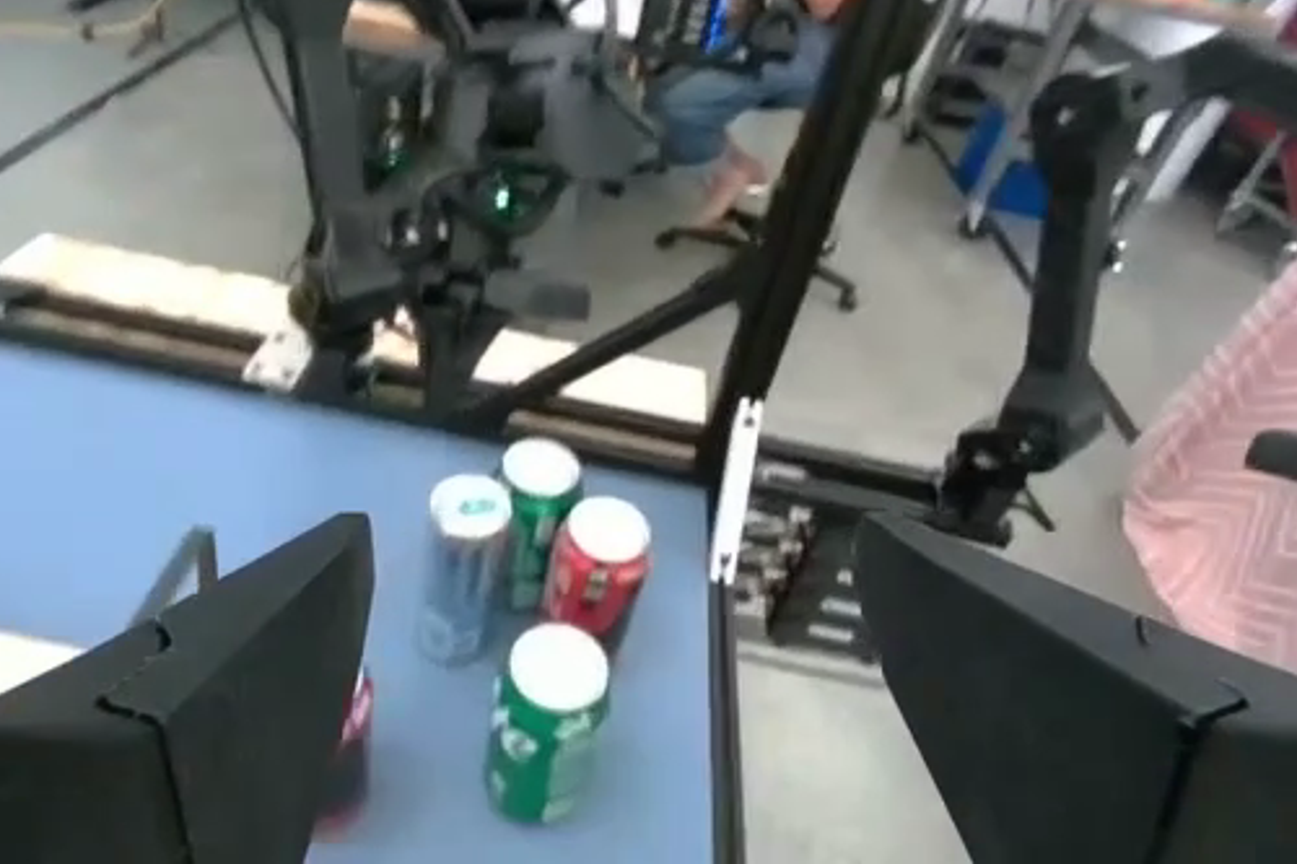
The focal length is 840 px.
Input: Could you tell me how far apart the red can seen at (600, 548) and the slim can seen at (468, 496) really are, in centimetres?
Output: 9.2 cm
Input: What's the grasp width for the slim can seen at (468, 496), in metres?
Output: 0.046 m
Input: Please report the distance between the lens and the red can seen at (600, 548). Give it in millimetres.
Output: 536 mm
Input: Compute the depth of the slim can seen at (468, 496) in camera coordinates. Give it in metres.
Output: 0.548 m
